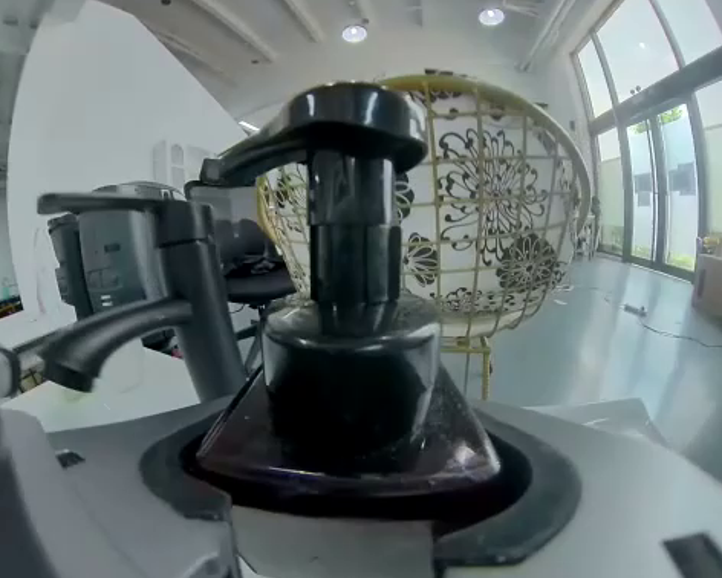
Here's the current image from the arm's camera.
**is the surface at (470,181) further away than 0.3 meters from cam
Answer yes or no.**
no

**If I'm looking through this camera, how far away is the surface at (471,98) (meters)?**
0.148

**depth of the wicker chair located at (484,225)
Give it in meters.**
0.215

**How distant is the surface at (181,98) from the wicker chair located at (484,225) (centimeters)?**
377.1

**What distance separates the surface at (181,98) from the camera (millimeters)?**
1934

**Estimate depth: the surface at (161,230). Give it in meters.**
0.107

